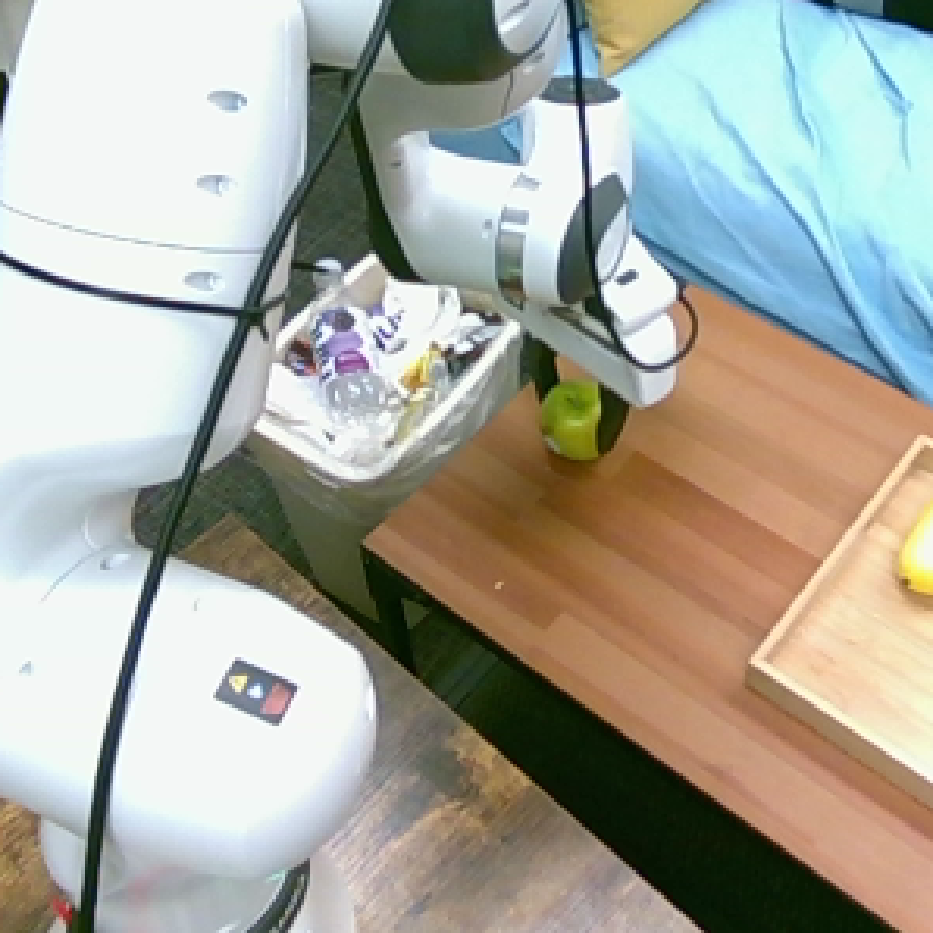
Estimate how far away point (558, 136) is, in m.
0.886
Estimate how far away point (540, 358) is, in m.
1.118
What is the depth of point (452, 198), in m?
0.872
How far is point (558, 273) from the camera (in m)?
0.862
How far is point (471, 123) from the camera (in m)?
0.709
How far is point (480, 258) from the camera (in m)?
0.872
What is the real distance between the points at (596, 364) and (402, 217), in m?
0.247
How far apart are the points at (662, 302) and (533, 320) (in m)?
0.150
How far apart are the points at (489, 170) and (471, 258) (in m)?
0.065
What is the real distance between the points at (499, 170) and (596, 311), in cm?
15.1
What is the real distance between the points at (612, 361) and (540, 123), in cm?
21.6
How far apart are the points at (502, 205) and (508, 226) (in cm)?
1.7
